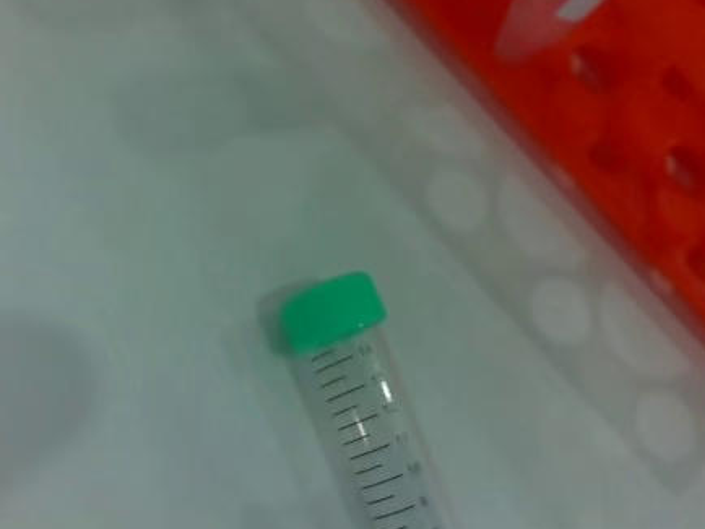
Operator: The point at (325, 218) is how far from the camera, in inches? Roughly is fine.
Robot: 8 inches
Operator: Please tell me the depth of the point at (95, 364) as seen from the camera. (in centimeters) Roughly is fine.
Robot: 18 centimeters
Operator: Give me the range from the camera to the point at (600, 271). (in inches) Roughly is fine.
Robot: 9 inches
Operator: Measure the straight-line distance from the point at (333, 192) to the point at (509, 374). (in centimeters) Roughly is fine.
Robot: 6 centimeters
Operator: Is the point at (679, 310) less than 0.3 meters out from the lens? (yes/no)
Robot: yes
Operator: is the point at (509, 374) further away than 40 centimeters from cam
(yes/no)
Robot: no
